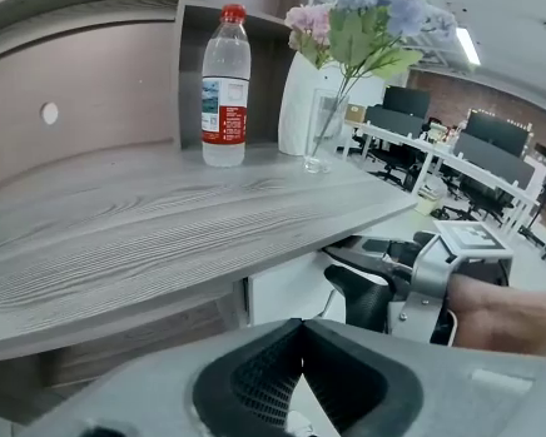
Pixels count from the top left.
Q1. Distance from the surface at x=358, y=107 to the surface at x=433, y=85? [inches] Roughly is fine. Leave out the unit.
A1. 134

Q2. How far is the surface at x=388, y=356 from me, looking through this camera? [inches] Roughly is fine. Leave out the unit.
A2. 2

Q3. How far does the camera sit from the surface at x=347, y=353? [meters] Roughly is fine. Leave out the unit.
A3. 0.06

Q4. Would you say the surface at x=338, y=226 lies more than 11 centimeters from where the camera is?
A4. yes

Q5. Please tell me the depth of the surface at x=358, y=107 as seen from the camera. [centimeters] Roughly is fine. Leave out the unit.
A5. 224

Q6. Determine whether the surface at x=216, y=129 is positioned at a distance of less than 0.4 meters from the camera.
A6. yes

